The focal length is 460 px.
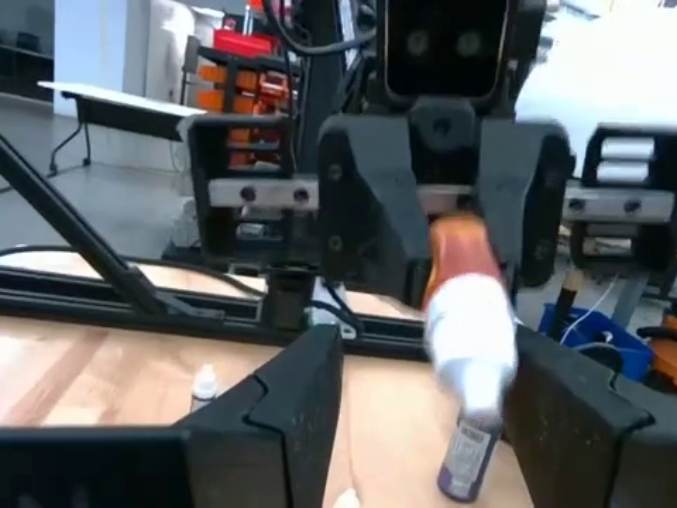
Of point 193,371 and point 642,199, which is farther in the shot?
point 193,371

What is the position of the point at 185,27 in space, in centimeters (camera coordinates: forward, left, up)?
(452.5, 147.4, 219.3)

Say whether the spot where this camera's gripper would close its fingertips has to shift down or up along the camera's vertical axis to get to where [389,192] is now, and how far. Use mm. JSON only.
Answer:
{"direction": "up", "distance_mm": 35}

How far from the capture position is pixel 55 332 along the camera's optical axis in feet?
1.510

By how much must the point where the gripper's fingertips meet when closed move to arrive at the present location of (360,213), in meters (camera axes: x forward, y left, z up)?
(0.047, 0.011, 0.033)

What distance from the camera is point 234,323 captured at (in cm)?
50.3

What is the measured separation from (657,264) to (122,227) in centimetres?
303.7

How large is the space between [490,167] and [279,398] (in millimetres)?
95

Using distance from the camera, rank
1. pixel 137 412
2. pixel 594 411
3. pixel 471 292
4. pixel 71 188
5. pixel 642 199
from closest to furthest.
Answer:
pixel 594 411
pixel 471 292
pixel 642 199
pixel 137 412
pixel 71 188

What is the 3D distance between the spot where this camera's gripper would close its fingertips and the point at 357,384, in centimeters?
38.2

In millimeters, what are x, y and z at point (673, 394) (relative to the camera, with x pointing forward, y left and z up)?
(2336, -1827, -766)

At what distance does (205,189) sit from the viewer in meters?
0.180

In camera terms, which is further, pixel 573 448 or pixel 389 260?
pixel 389 260

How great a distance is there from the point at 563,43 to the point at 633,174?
10.52 inches

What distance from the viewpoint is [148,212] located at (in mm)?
3215

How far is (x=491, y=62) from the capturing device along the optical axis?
0.170 m

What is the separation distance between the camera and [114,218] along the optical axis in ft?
9.757

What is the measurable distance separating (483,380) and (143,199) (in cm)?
371.5

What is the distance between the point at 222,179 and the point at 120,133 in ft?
13.780

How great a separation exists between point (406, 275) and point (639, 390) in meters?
0.049

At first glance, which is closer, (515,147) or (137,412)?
(515,147)

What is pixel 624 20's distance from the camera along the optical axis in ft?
1.147

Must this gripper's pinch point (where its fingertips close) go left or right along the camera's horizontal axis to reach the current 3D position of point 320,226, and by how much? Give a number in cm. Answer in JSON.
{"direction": "left", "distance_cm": 2.5}

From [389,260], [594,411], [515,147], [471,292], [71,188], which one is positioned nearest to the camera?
[594,411]

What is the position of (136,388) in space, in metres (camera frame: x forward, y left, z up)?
(0.406, 0.174, -0.116)

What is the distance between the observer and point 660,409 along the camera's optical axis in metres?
0.059

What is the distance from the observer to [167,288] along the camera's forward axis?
0.546m
